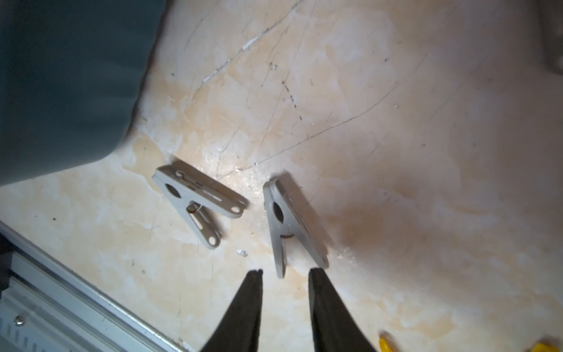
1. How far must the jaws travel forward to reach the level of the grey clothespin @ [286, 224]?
About 24 millimeters along the axis.
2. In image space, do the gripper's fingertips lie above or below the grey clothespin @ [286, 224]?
In the photo, the gripper's fingertips are below the grey clothespin @ [286, 224].
